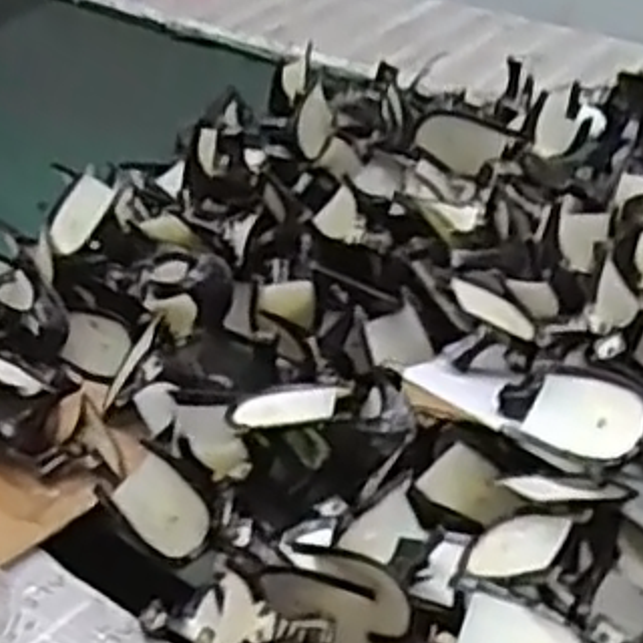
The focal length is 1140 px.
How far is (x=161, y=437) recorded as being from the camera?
27.02 inches

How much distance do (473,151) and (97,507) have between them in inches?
13.67

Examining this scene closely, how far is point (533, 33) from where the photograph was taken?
44.95 inches

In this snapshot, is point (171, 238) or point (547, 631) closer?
point (547, 631)

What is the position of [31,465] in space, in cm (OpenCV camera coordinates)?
(-18.0, 8.9, 69.6)

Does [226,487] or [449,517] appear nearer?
[449,517]

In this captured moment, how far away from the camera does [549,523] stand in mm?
544

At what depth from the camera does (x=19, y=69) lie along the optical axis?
1316 mm

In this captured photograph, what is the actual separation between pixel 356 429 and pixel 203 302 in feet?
0.542

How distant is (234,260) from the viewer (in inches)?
32.08

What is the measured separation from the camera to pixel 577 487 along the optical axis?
57.6cm

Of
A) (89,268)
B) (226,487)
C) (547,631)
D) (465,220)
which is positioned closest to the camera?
(547,631)

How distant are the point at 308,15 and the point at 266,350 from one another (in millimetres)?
596

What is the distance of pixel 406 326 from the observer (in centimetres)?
74.5

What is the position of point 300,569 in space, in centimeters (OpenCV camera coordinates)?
(-1.0, 12.2, 55.3)

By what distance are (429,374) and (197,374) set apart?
142 millimetres

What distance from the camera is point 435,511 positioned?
58.8cm

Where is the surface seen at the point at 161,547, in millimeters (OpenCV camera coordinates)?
(-92, 130, 644)

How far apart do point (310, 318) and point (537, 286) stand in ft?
0.494

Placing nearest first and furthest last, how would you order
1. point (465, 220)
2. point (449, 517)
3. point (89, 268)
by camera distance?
point (449, 517) < point (465, 220) < point (89, 268)

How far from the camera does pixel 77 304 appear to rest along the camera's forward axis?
79.8 cm

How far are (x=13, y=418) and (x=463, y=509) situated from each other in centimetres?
27.8

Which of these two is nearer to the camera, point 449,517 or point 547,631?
point 547,631
